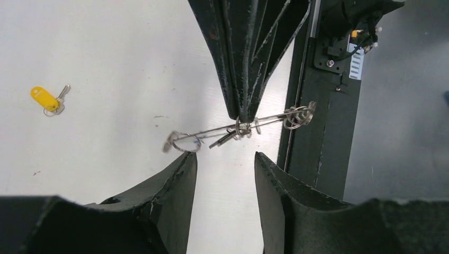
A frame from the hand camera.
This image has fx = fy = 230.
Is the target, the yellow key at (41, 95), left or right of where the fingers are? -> left
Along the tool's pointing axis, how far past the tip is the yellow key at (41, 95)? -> 19.7 centimeters
